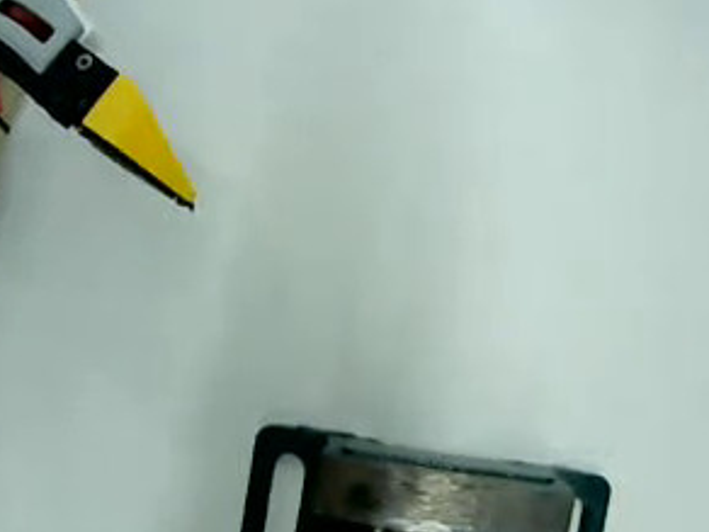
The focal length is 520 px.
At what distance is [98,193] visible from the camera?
0.219m

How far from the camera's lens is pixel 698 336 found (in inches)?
7.27

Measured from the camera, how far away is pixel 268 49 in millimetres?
235

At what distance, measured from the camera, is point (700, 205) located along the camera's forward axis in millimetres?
202

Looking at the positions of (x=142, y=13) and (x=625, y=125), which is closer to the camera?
(x=625, y=125)

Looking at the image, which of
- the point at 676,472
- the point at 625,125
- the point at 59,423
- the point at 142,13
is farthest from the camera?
the point at 142,13

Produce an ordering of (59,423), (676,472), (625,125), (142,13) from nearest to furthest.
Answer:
(676,472) → (59,423) → (625,125) → (142,13)

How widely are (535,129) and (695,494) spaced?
6.81 inches

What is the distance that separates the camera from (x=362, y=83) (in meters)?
0.226

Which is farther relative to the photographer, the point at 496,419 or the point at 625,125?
the point at 625,125

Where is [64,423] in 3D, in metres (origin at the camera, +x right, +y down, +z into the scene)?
(-0.126, 0.064, 0.189)

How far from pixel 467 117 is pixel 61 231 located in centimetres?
19.2

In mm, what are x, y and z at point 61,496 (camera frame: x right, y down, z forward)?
(-128, 95, 180)

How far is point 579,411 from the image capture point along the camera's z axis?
180 millimetres

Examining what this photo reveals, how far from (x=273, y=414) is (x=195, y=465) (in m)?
0.038

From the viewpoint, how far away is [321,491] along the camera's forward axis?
13.6 centimetres

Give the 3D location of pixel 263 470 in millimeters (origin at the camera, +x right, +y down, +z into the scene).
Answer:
(-34, 74, 176)

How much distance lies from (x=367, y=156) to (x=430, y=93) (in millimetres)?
44

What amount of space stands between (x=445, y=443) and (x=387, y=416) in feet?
0.079

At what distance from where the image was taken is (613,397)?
7.10 inches

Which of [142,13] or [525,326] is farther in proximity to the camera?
[142,13]

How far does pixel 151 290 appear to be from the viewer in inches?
8.02

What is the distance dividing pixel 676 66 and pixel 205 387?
0.924ft
